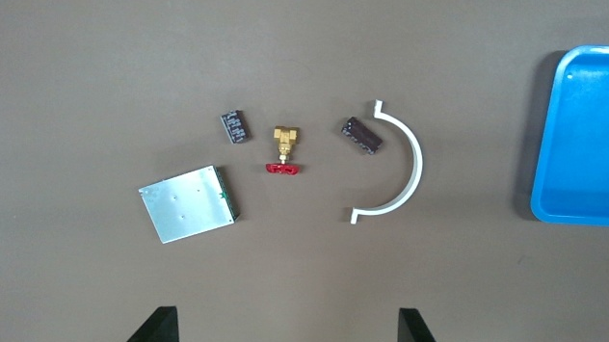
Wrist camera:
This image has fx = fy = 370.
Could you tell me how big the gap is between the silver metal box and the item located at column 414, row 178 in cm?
about 18.4 centimetres

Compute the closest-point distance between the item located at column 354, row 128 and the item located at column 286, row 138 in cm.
about 6.8 centimetres

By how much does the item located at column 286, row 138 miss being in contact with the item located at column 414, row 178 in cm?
about 10.0 centimetres

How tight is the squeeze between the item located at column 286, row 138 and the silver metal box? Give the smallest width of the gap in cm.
about 7.4 centimetres

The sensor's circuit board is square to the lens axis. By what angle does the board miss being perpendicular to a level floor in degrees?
about 78°

